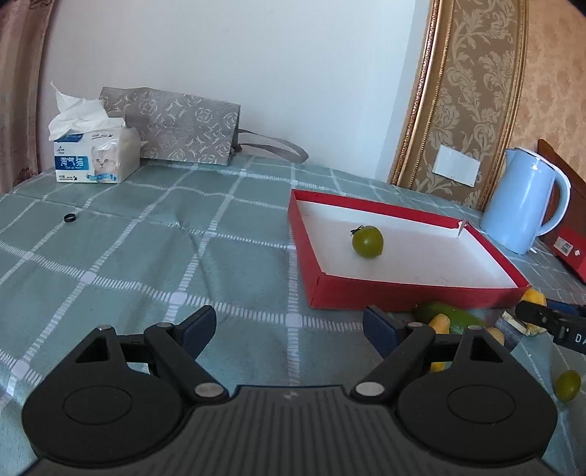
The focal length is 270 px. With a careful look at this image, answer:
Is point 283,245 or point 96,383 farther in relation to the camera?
point 283,245

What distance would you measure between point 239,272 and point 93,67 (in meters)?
0.91

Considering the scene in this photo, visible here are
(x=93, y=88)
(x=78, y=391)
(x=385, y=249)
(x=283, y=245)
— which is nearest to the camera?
(x=78, y=391)

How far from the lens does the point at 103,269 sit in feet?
0.66

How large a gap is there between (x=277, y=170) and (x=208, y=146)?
146mm

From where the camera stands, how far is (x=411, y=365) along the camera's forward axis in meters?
0.07

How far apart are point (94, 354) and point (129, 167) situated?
0.39 meters

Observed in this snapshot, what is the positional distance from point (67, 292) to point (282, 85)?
72.2cm

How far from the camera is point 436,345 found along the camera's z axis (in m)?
0.08

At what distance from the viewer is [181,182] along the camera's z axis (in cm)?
39.2

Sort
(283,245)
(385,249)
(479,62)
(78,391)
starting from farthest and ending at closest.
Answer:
1. (479,62)
2. (385,249)
3. (283,245)
4. (78,391)

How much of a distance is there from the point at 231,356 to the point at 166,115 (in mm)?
445

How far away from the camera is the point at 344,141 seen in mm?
765

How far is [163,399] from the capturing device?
5.2cm

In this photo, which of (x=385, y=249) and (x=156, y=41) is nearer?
(x=385, y=249)

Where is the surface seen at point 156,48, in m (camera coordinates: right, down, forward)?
(-0.395, -0.580, 0.586)

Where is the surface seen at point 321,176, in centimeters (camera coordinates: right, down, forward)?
(6.5, -14.0, 56.1)

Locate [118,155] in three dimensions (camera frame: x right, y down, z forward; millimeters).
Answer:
(-249, -128, 327)

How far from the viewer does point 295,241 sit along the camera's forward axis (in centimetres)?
29.4

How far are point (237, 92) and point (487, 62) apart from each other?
30.75 inches

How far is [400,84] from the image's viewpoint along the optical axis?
66.4 cm

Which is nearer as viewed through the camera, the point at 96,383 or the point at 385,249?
the point at 96,383

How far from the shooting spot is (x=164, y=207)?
0.31 meters
